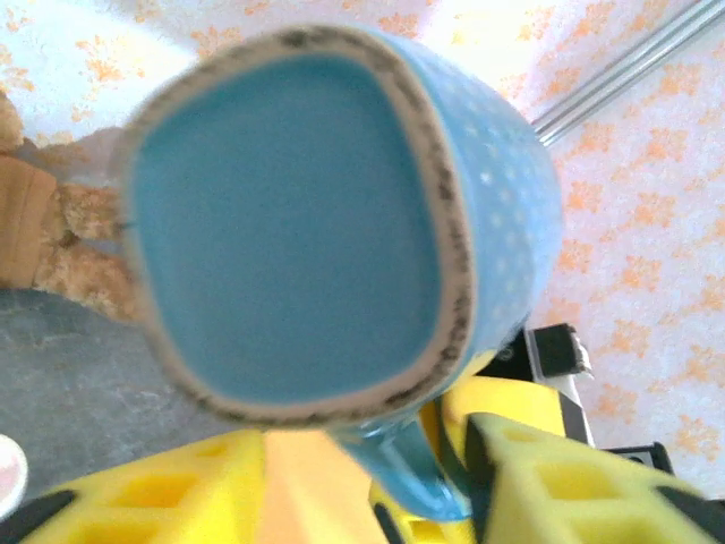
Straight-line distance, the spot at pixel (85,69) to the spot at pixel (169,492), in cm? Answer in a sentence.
The spot at pixel (169,492) lies at a distance from the spot at pixel (85,69) of about 44.9 cm.
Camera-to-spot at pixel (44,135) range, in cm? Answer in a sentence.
The camera sees the spot at pixel (44,135) at a depth of 43.7 cm.
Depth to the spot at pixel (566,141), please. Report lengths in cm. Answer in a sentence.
The estimated depth of the spot at pixel (566,141) from the camera is 71.4 cm.
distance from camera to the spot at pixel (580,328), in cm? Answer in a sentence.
The depth of the spot at pixel (580,328) is 66.7 cm.
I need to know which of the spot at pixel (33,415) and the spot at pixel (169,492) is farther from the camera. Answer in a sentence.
Comparing the spot at pixel (33,415) with the spot at pixel (169,492), the object at greater depth is the spot at pixel (33,415).
